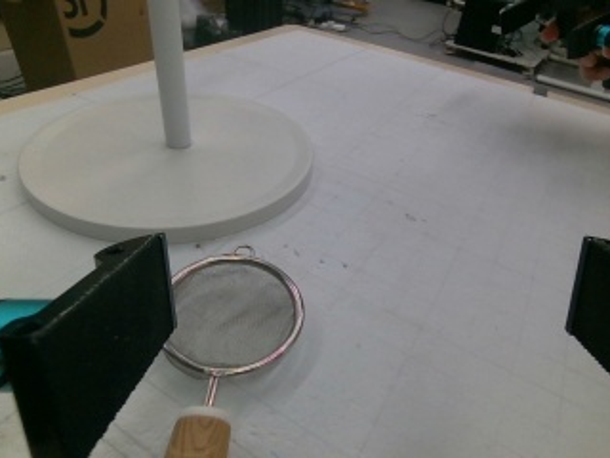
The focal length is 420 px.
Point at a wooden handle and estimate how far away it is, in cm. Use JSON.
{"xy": [203, 432], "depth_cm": 14.8}
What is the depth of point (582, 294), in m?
0.088
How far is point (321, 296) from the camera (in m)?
0.231
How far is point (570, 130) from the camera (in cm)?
47.9
